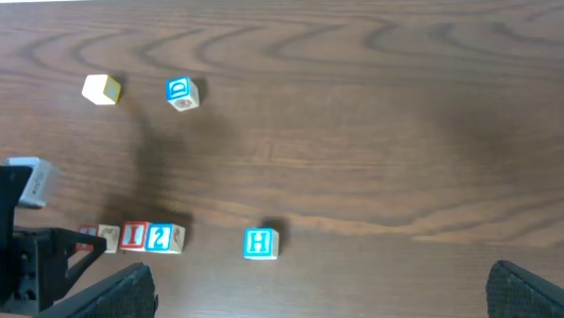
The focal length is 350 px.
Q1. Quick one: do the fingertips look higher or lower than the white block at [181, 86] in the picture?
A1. lower

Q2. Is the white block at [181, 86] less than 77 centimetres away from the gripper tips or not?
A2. yes

